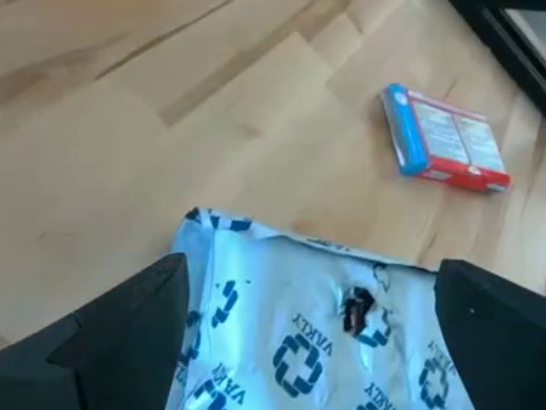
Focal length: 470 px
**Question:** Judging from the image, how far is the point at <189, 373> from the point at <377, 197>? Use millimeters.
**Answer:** 208 mm

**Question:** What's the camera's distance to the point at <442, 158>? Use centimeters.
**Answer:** 40.1 cm

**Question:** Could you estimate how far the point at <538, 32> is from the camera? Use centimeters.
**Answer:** 75.2 cm

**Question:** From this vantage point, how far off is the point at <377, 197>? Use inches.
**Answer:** 14.3 in

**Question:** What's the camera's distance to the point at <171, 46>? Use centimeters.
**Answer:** 30.0 cm

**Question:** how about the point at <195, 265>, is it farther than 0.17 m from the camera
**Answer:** yes

